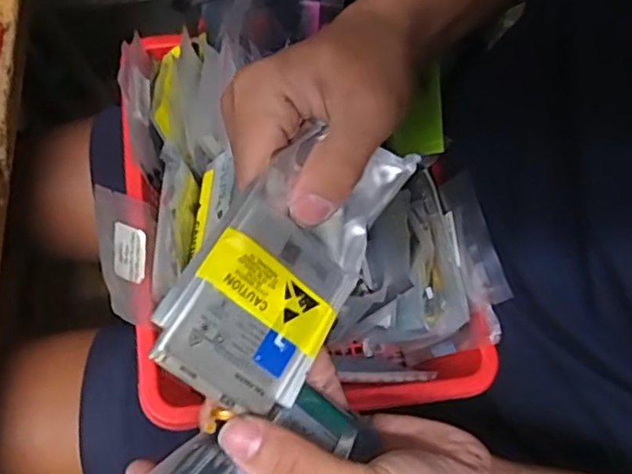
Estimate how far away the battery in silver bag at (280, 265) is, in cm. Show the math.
Opposite edges: (380, 147), (239, 413)
Physical size: about 13.1 cm
Apparent size = sqrt((380 - 239)^2 + (413 - 147)^2) = 301 px
Focal length: about 630 px
Distance from the camera = focal length * physical size / apparent size = 630 * 13.1 / 301 = 27.4 cm
